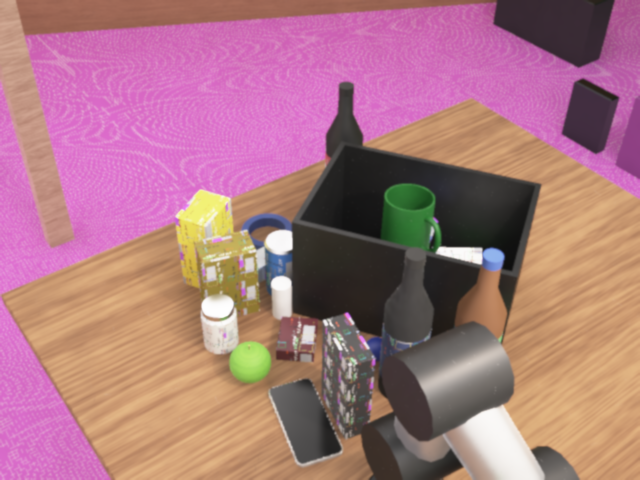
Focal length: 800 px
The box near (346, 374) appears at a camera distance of 3.9 ft.
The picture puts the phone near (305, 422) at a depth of 4.3 ft.
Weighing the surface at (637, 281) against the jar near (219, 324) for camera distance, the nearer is the jar near (219, 324).
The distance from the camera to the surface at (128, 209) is 9.4 ft.
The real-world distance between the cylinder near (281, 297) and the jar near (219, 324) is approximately 0.4 ft.
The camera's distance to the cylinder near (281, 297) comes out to 4.7 ft.
